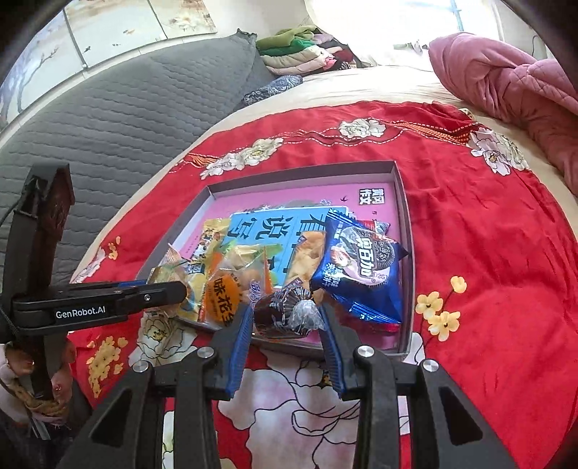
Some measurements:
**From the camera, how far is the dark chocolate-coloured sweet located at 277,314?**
10.9cm

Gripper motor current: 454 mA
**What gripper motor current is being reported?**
The reported gripper motor current is 454 mA.

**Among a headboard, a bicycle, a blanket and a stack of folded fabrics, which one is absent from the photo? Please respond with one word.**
Bicycle

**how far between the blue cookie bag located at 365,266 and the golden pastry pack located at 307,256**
5.6cm

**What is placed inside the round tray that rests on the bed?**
The tray is rectangular rather than round, and it holds several wrapped snacks.

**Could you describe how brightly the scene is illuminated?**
The scene is brightly lit, with especially strong light in the background at the top.

